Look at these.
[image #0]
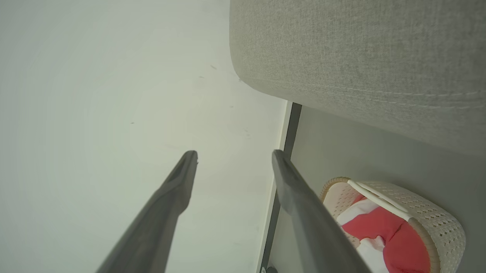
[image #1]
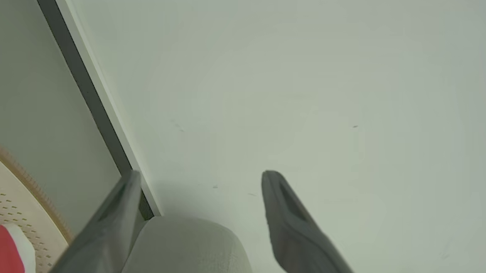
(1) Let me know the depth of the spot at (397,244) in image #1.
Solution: 0.804 m.
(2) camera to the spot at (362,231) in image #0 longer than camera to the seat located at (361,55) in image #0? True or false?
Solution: True.
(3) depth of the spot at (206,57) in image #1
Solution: 0.608 m.
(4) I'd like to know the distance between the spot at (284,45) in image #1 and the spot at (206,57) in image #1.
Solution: 0.147 m.
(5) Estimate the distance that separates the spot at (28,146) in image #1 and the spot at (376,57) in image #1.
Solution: 0.673 m.
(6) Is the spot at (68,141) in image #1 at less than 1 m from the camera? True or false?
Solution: True.
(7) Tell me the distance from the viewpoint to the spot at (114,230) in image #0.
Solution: 0.689 m.
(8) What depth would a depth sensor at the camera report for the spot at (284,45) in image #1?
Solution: 0.596 m.
